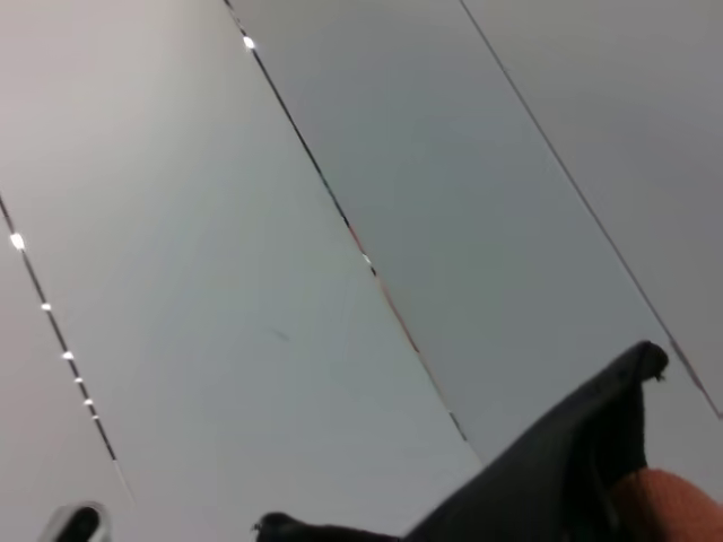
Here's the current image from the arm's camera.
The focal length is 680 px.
Give me the direct distance from the spot at pixel [29, 154] to the spot at pixel [23, 290]. Use millimeters.
Answer:
~177 millimetres
What is the direct line distance between the spot at pixel [611, 339] and the spot at pixel [269, 253] (millimeters)?
Answer:
The distance is about 458 millimetres.
Which has more distance from the camera: the spot at pixel [23, 290] or the spot at pixel [181, 58]?
Answer:
The spot at pixel [181, 58] is the farther one.
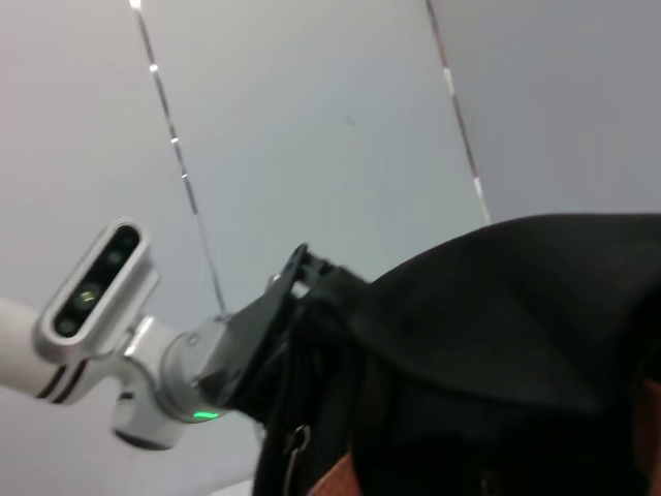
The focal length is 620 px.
Give me the direct distance from the spot at pixel [560, 163] to the spot at pixel [102, 112]. Use millimeters.
Answer:
~560 millimetres
What is the direct line distance between the spot at pixel [610, 158] and the spot at pixel [43, 153] (millimeters)?
Answer:
The distance is about 651 millimetres.
Which has more distance from the camera: the spot at pixel [408, 146] or the spot at pixel [45, 370]?
Answer:
The spot at pixel [408, 146] is the farther one.
